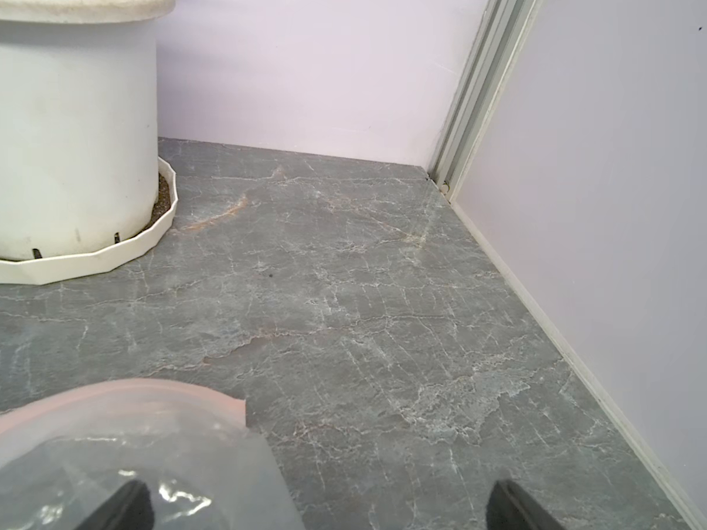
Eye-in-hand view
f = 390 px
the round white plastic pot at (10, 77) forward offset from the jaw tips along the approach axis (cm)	13.2
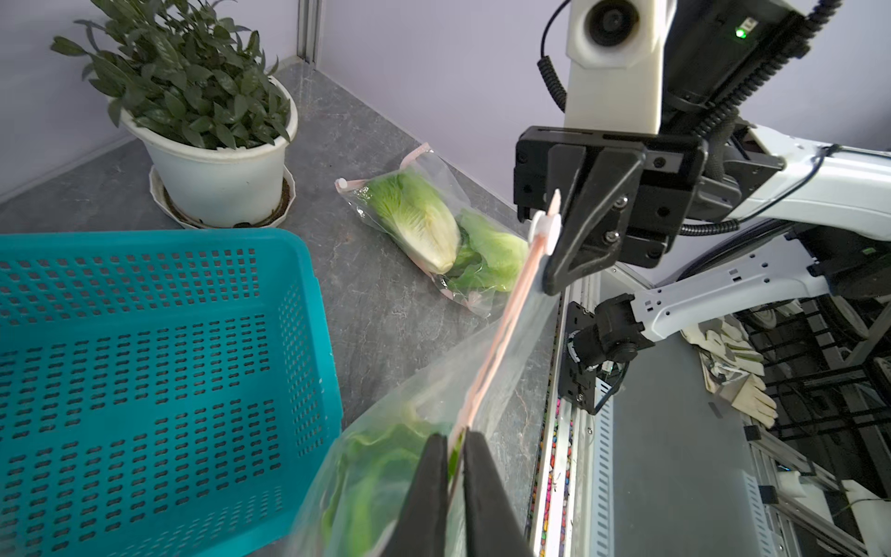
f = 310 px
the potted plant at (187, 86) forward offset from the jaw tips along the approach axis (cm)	28.2
